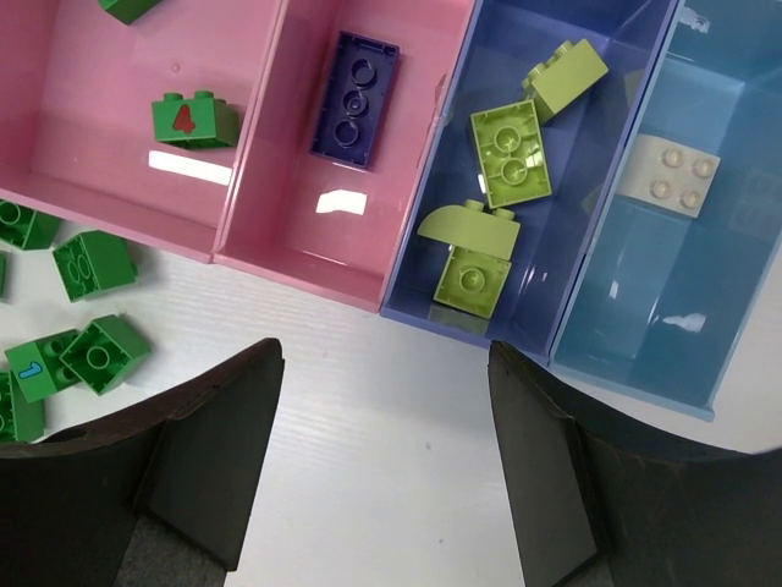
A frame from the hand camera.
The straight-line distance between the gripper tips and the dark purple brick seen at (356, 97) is 156mm.
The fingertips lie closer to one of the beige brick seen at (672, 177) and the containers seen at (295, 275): the containers.
